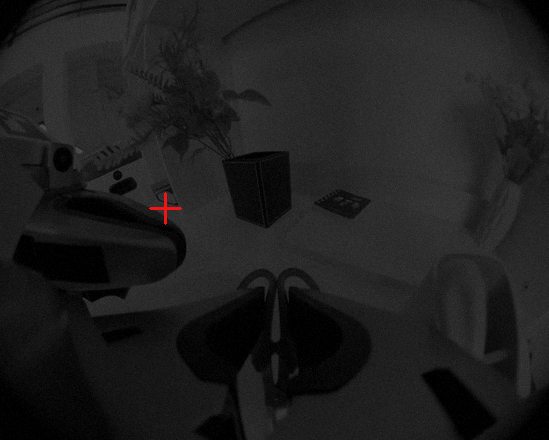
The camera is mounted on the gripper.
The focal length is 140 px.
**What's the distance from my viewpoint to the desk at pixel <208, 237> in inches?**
10 inches

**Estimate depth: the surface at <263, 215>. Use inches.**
10 inches

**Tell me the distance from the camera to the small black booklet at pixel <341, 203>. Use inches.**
10 inches

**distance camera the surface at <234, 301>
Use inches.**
3 inches

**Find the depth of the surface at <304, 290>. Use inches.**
4 inches

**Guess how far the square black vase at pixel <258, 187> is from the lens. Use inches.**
8 inches

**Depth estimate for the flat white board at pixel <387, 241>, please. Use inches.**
7 inches

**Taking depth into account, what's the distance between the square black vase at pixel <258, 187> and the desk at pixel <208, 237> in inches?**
5 inches

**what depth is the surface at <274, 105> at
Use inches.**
12 inches

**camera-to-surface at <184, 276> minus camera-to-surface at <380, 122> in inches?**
-1 inch

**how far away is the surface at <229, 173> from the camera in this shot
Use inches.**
9 inches

